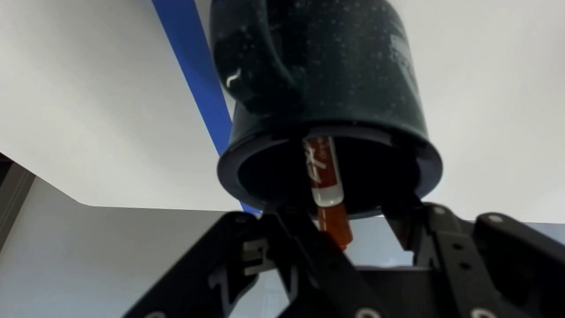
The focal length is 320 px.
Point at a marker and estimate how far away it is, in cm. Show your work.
Location: (325, 176)
Endpoints: (313, 197), (343, 191)
Apparent size = sqrt((343 - 313)^2 + (197 - 191)^2) = 31 px
True size: about 1.6 cm
Distance = focal length * true size / apparent size = 320 * 1.6 / 31 = 16.5 cm
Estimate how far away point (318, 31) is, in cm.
14.0
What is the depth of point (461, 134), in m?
0.265
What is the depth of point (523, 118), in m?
0.243
